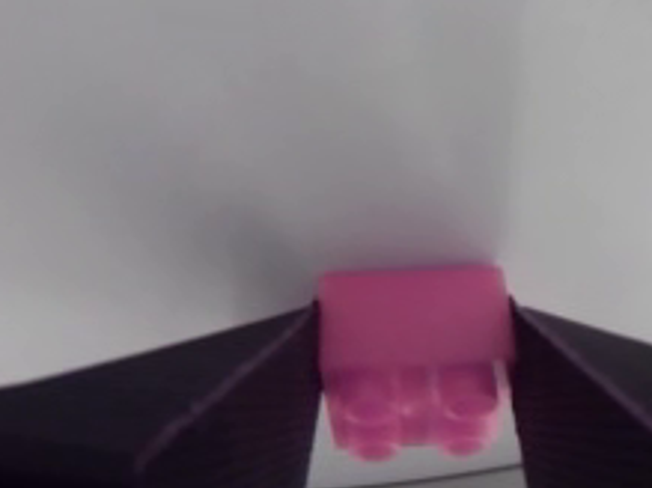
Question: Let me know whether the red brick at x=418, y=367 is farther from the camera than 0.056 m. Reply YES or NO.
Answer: YES

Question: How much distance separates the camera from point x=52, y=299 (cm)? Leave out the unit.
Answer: 12.4

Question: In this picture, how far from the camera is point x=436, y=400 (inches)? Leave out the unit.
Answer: 4.2

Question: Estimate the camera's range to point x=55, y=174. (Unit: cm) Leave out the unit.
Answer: 10.1

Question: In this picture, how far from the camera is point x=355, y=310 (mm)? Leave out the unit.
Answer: 107

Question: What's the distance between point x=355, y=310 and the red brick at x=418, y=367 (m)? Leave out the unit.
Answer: 0.013

